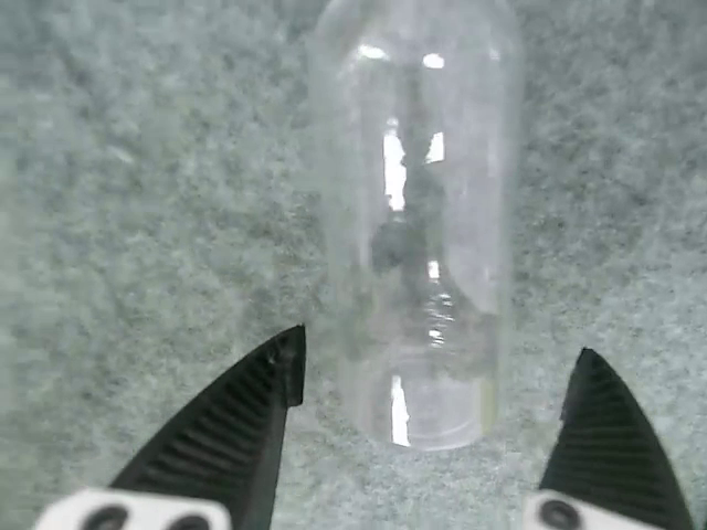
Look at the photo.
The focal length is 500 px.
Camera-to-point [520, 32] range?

It's 0.116 meters away.

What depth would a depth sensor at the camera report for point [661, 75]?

That's 0.120 meters.

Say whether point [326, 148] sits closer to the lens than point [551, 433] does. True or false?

true

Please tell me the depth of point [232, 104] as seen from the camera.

Roughly 0.121 meters from the viewpoint.

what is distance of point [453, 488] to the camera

Roughly 0.171 meters.

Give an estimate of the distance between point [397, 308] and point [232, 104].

approx 0.070 meters

